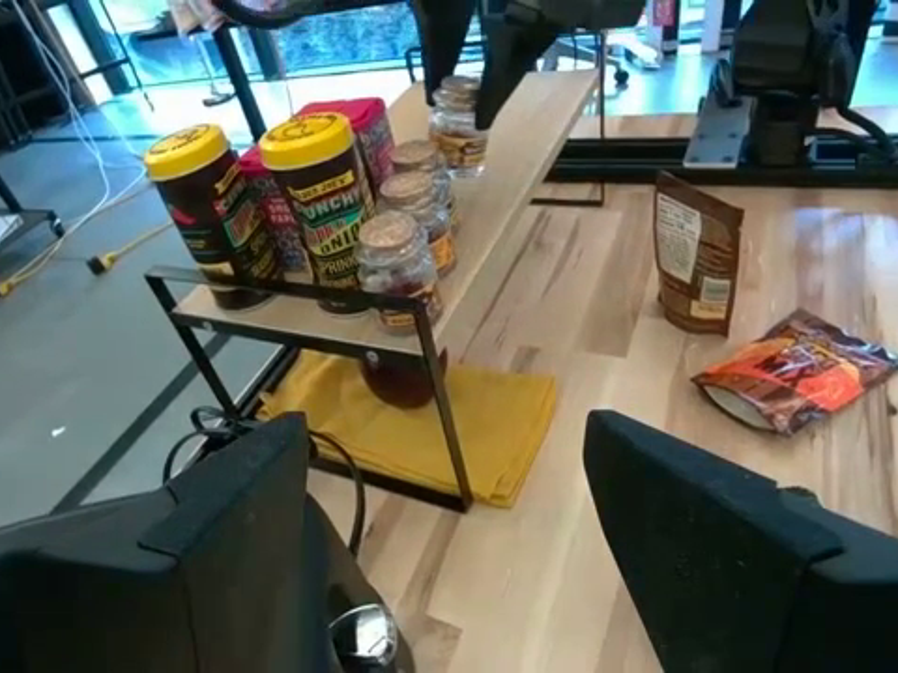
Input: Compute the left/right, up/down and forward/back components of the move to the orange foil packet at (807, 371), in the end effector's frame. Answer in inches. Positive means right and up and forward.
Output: (11.2, -4.1, 11.4)
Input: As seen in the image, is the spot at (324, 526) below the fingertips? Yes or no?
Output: yes
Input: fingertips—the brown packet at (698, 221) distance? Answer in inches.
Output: 15.8
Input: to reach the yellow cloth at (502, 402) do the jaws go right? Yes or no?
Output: yes
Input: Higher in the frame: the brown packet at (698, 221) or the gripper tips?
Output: the brown packet at (698, 221)
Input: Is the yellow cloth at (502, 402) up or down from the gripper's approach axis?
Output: down
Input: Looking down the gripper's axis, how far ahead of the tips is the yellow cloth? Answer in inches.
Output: 13.0
